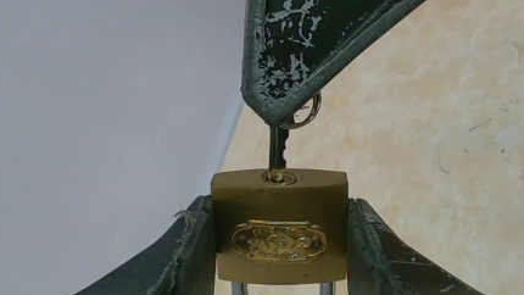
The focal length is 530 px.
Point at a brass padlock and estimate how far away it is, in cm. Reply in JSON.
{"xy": [279, 206], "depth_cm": 13.7}
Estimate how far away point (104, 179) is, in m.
0.665
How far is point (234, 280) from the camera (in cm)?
14.7
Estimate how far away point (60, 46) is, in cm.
63.0
